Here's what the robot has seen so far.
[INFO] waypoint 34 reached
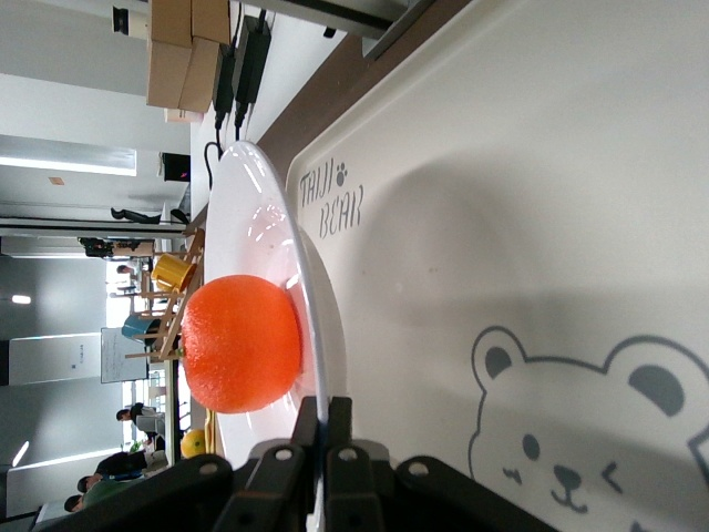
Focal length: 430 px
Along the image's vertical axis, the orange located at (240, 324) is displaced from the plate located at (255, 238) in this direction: down.
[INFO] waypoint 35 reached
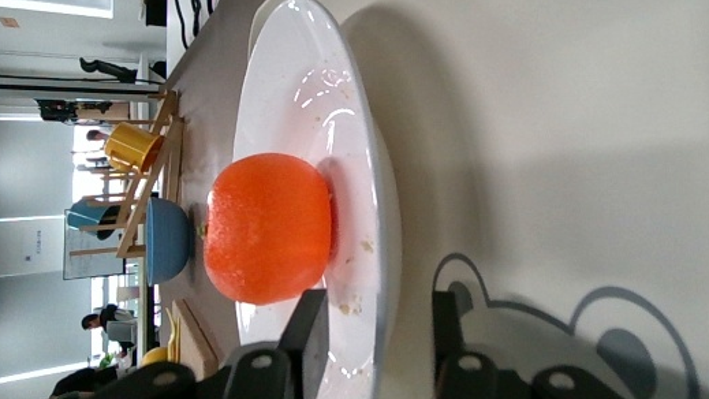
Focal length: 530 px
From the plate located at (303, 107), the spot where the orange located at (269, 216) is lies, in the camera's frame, 0 cm left, 5 cm down and 5 cm back.
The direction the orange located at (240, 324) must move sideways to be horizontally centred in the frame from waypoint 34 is right.
